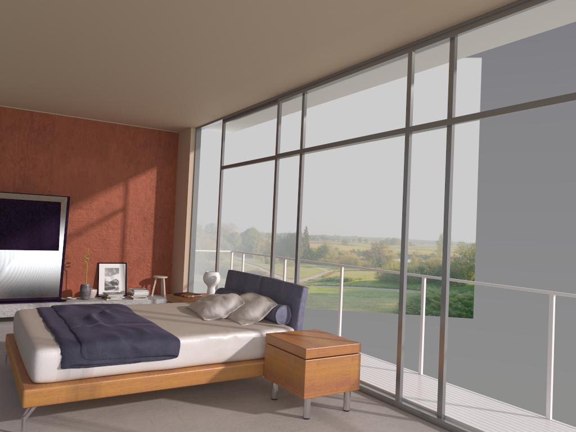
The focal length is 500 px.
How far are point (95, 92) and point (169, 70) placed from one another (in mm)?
1618

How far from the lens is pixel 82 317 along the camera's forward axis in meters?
4.53

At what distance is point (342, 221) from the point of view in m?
24.9

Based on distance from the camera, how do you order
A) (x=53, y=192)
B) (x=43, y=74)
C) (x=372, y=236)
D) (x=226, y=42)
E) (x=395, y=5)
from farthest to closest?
(x=372, y=236) > (x=53, y=192) > (x=43, y=74) > (x=226, y=42) > (x=395, y=5)

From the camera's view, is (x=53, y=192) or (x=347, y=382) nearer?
(x=347, y=382)

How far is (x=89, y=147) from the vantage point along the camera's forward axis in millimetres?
8113

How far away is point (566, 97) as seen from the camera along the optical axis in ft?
10.4

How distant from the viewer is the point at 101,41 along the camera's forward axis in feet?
15.3

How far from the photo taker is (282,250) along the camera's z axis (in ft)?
82.8

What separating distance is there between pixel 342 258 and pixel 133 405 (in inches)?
834

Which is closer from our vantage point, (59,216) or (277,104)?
(277,104)

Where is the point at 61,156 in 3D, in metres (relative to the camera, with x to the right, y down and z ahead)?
(-3.58, -0.95, 7.89)

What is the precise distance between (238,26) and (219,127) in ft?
14.2

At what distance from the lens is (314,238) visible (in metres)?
25.1

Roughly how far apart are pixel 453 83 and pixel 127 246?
6.21 m

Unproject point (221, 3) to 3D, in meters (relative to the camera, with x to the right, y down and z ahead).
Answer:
(-0.50, -1.60, 3.75)

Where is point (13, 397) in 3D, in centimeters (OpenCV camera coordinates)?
(-227, 150, 412)

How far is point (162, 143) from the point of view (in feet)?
28.8

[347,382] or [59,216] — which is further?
[59,216]

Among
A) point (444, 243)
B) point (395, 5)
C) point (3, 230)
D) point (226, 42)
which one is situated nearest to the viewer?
point (395, 5)

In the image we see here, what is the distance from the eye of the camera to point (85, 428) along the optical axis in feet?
11.7

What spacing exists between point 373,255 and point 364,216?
1970 mm

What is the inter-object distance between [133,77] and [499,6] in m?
3.93
